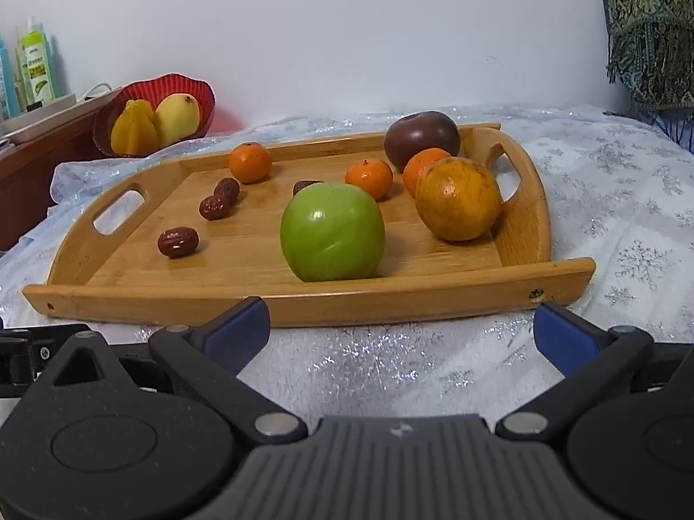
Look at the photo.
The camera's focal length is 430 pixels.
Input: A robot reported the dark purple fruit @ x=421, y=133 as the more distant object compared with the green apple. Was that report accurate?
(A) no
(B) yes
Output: B
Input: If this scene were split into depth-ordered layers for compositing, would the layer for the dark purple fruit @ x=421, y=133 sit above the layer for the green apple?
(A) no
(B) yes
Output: A
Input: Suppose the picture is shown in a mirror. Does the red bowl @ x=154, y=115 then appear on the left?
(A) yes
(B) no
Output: B
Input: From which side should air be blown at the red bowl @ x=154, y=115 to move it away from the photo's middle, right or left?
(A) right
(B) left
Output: A
